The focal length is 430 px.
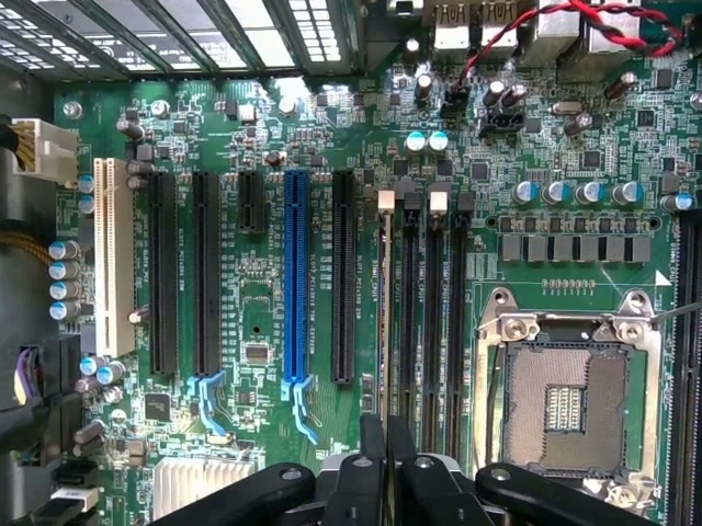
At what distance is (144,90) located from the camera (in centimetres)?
19.4

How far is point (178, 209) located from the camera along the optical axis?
0.640ft

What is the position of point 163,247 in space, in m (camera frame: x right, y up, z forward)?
(-0.082, 0.009, 0.190)

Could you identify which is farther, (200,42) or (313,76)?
(313,76)

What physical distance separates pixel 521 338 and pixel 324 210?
0.10 meters

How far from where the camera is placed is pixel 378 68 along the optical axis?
0.609 ft

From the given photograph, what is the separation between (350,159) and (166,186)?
82 mm

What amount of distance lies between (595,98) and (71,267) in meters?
0.24

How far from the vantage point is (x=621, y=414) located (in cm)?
18.1

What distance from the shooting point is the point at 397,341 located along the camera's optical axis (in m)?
0.19

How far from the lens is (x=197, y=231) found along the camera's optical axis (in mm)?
189

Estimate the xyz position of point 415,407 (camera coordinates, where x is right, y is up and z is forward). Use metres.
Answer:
(0.028, -0.061, 0.188)

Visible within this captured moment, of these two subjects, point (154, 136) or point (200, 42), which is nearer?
point (200, 42)

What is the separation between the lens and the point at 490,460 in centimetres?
18.7

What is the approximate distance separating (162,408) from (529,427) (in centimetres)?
16.5

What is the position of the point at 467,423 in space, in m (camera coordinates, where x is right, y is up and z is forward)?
(0.051, -0.068, 0.188)

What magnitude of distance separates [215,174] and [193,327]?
0.225 feet

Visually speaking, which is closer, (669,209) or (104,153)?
(669,209)

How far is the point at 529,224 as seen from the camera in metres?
0.18

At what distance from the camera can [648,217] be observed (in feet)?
0.58

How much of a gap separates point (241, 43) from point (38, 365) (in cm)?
15.4
